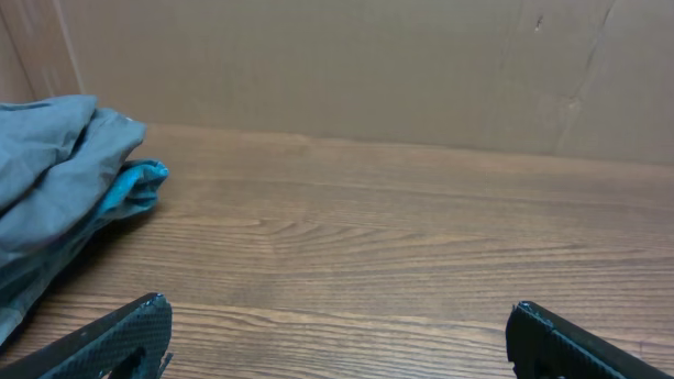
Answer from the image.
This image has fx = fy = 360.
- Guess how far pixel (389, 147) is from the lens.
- 0.602m
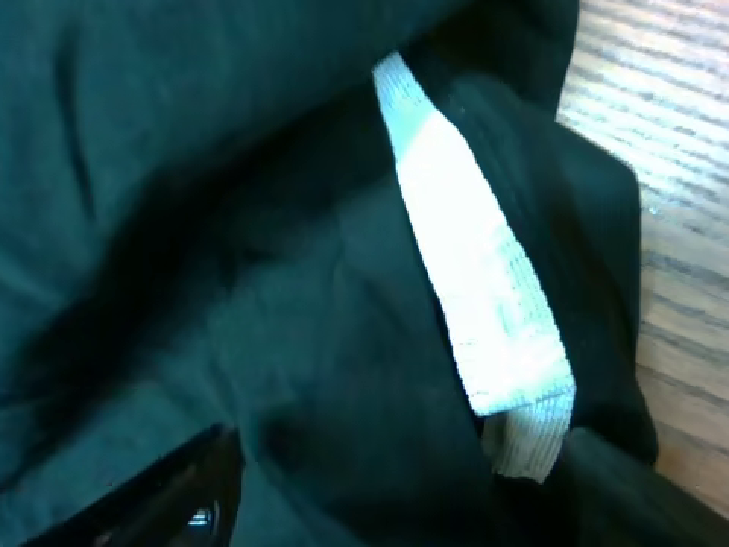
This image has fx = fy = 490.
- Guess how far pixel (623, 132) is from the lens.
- 0.119m
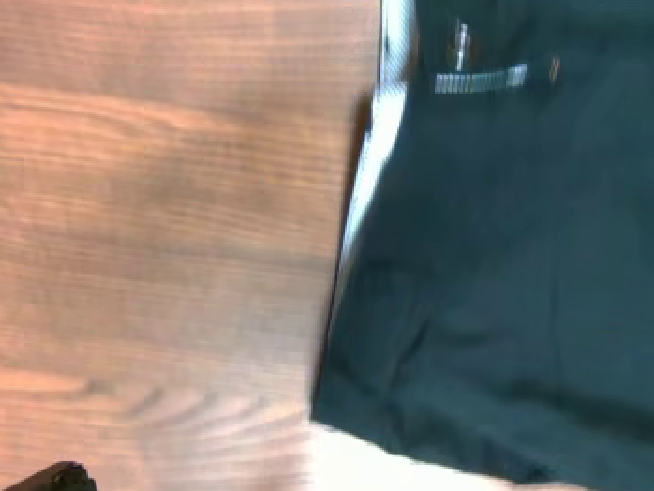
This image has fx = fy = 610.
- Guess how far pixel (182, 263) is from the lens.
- 0.348m
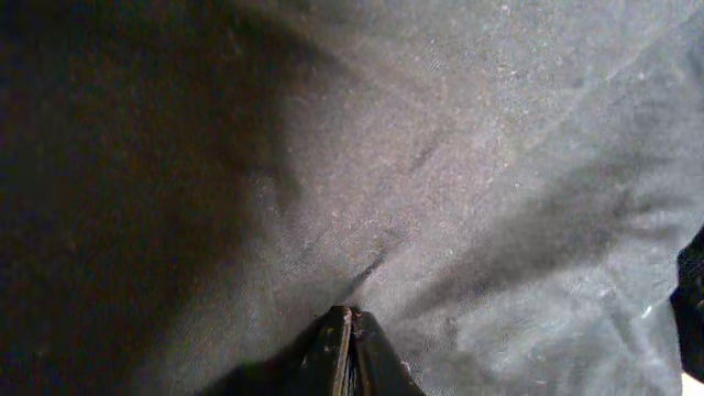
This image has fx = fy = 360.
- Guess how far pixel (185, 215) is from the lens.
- 0.075m
